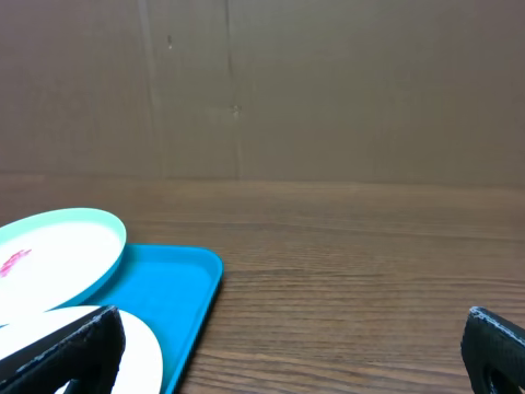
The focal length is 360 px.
the light blue plate seen at (38, 263) depth along approach from the fingertips:
10.2 in
L/R offset from the fingertips to the light blue plate seen at (38, 263):
left by 11.4 in
lateral move to align with the teal tray seen at (181, 290):
left by 4.6 in
measured depth of the teal tray seen at (181, 290):
14.7 in
